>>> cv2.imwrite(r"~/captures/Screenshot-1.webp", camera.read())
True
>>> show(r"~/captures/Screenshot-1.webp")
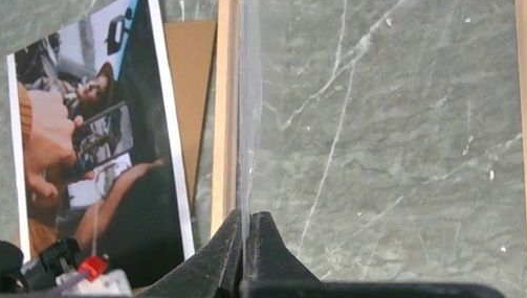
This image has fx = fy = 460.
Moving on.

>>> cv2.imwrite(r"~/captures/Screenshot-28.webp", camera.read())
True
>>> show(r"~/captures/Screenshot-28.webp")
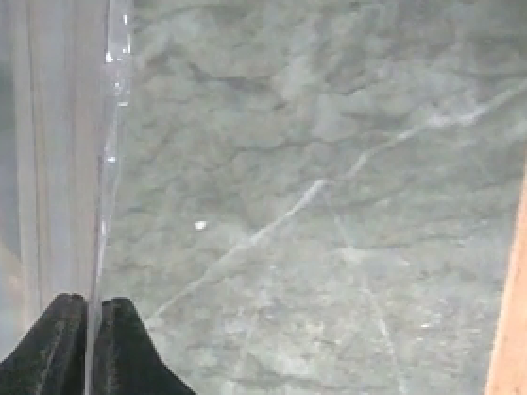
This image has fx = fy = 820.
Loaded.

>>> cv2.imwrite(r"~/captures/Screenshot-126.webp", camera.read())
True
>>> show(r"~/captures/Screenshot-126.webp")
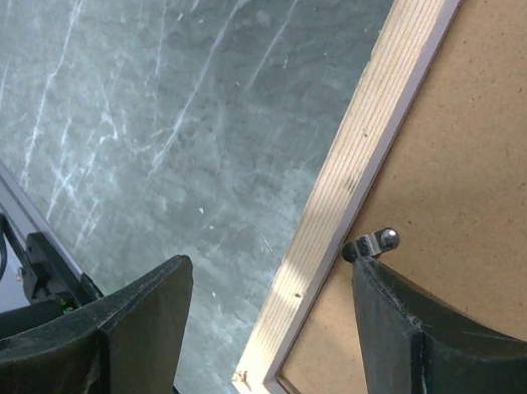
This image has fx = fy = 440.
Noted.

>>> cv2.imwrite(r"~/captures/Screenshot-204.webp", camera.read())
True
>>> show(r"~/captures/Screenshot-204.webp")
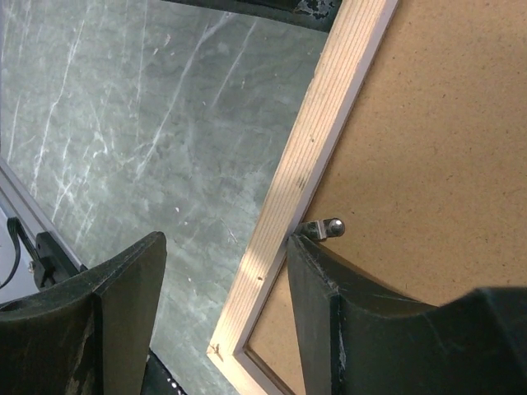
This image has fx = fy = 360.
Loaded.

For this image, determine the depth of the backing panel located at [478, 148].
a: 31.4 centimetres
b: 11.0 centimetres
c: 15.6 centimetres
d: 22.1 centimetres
b
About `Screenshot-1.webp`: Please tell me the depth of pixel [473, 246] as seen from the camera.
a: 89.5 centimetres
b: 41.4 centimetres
b
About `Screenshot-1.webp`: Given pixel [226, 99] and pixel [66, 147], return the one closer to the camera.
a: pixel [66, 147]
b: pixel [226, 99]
b
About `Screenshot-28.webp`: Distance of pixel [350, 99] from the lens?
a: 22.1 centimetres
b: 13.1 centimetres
a
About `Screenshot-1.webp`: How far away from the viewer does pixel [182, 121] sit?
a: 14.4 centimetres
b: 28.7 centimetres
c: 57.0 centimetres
c
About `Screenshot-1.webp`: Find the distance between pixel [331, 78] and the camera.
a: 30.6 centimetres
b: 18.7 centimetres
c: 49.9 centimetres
c
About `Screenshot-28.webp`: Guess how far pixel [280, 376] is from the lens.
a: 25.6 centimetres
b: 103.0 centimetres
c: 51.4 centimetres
a
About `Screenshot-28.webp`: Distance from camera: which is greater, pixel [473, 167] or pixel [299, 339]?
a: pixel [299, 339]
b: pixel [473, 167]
a
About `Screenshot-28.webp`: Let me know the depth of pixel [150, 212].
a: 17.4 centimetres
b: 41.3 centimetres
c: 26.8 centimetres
c
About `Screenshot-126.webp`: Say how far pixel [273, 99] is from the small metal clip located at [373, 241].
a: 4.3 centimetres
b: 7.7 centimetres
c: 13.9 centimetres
b
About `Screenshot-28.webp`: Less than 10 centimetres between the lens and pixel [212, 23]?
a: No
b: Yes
a
